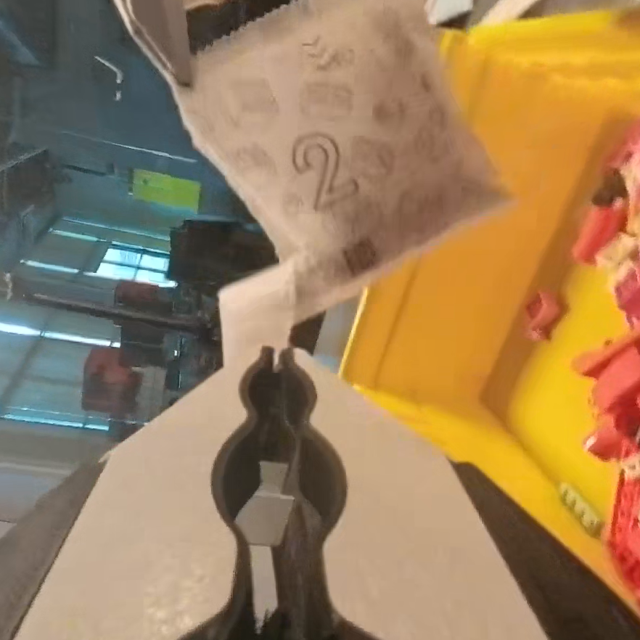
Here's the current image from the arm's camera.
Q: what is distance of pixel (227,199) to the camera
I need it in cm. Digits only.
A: 478.4
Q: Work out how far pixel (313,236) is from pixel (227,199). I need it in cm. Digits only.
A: 469.9
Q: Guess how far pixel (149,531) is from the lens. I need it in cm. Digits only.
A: 7.8
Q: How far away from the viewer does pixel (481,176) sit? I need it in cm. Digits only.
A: 23.4
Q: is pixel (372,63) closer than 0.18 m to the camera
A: No
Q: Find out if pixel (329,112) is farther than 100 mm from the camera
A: Yes
